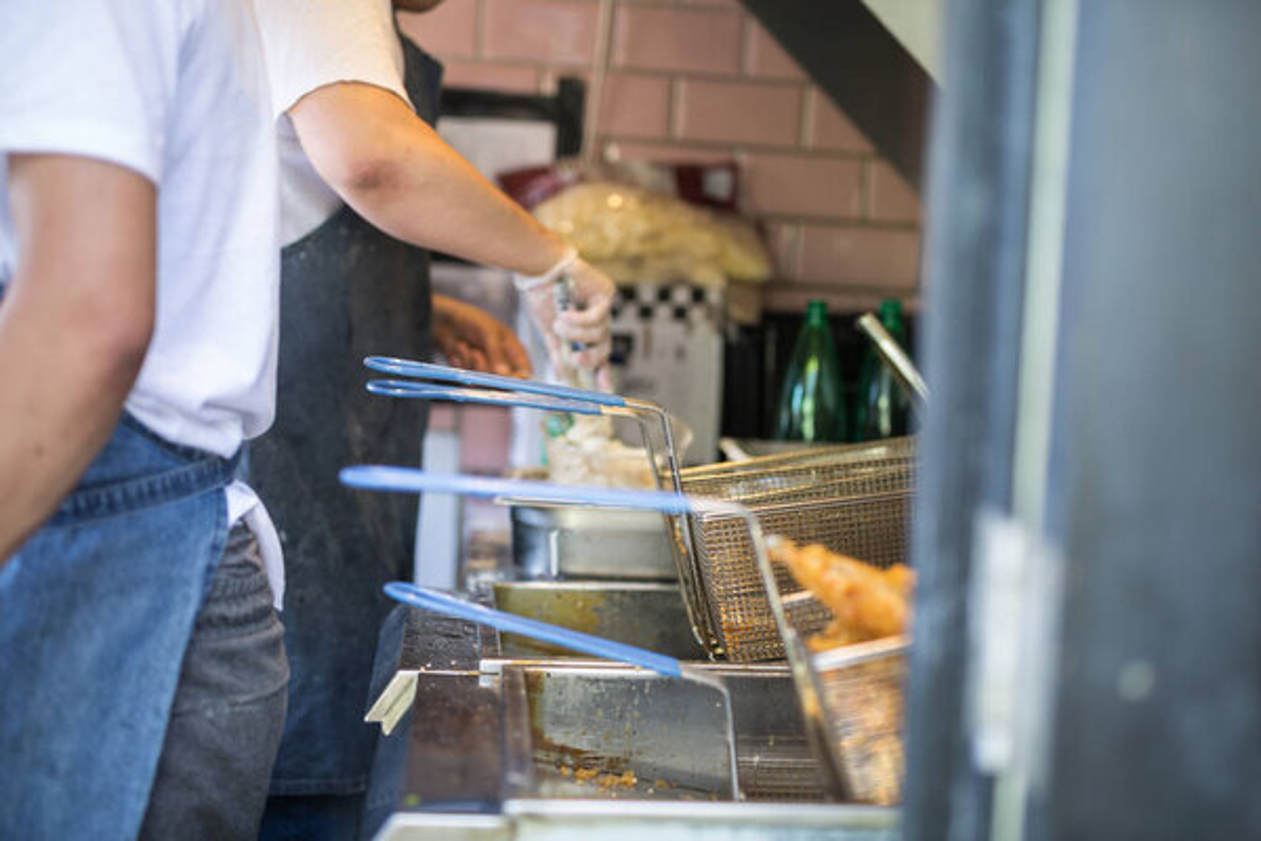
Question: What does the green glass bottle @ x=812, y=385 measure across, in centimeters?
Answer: Looks like 7.8 centimeters.

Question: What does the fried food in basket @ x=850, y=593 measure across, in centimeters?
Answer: Looks like 6.9 centimeters.

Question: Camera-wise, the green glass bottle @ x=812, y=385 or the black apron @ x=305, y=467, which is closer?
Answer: The black apron, I think.

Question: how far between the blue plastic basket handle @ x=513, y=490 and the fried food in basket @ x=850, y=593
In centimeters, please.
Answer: About 28.0 centimeters, straight-line.

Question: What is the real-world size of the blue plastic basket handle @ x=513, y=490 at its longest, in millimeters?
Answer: I make the blue plastic basket handle @ x=513, y=490 about 219 millimeters.

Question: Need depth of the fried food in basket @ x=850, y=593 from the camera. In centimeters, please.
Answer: Roughly 140.7 centimeters from the viewpoint.

